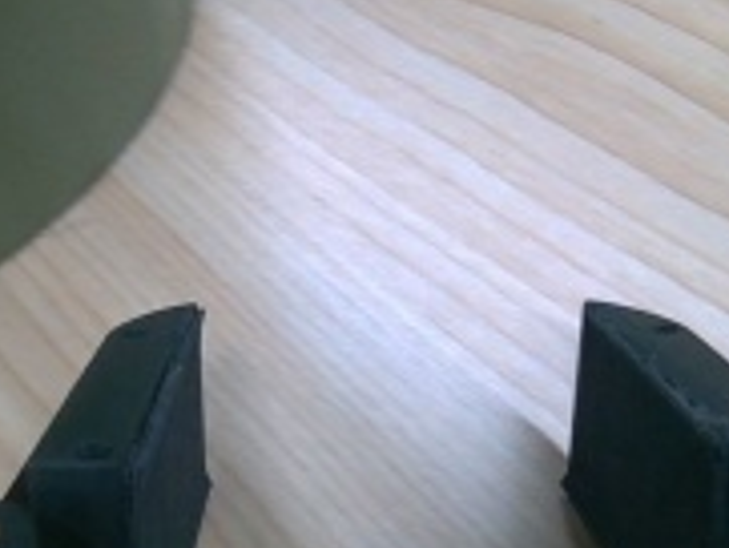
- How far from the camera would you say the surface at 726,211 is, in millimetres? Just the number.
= 134
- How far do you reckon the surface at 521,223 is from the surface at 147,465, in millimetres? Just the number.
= 79
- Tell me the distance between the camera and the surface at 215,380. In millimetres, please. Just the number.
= 115
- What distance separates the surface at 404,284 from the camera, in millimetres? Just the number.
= 125
